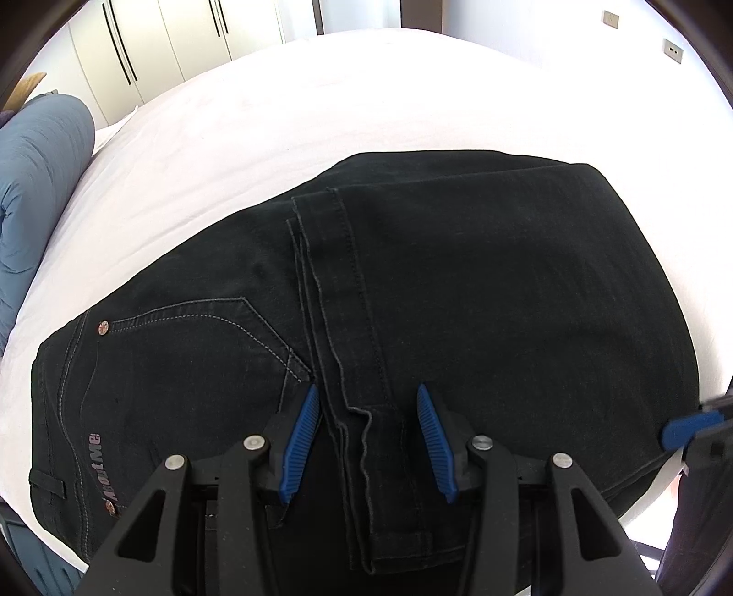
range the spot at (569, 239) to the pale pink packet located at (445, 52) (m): pale pink packet not visible
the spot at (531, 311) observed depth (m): 0.126
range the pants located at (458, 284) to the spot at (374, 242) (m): 0.048
